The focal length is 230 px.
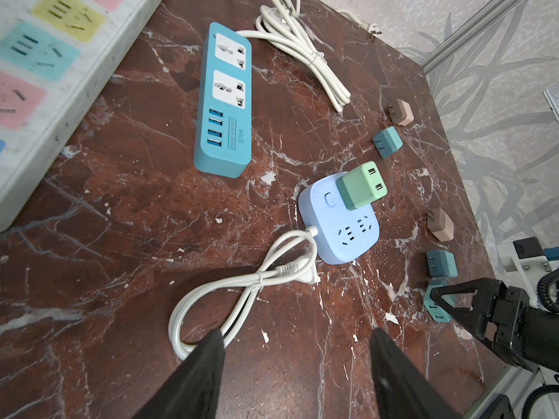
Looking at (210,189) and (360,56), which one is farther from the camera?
(360,56)

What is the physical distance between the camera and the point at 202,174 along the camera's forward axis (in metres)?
0.244

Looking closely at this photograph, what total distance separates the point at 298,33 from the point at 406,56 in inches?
19.93

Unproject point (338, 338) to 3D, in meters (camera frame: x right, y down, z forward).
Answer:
(0.068, 0.138, 0.265)

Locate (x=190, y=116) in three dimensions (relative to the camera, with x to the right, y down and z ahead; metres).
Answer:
(-0.093, -0.092, 0.256)

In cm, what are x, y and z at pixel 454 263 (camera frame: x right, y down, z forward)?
(30.3, 8.8, 38.5)

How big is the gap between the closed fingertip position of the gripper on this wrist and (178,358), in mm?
142

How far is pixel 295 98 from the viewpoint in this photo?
1.133 ft

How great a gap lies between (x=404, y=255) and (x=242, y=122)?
30.9 cm

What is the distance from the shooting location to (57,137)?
0.181m

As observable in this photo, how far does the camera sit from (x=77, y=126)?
0.661 feet

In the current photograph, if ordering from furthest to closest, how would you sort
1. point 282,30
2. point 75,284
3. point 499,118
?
point 499,118 → point 282,30 → point 75,284

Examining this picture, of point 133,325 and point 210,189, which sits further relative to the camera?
point 210,189

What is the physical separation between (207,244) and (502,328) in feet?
1.085

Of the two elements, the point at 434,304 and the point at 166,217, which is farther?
the point at 434,304

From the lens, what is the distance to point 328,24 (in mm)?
454

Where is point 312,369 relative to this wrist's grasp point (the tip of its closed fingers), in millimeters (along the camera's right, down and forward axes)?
(28, 103, 146)

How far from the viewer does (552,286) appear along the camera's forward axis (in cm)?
25.5

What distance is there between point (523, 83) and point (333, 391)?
73.8 cm

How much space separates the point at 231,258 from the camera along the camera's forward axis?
23.4cm

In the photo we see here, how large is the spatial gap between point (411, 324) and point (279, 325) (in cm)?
21.7

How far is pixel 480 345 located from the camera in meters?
0.401

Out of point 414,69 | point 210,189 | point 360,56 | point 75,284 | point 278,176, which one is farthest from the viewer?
point 414,69

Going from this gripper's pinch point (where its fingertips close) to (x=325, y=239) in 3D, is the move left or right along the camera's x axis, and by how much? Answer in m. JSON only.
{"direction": "right", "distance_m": 0.045}

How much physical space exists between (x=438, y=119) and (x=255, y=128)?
57.2 centimetres

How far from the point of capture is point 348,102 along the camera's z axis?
375mm

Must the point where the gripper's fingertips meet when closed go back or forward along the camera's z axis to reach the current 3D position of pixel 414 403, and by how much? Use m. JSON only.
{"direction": "back", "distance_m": 0.037}
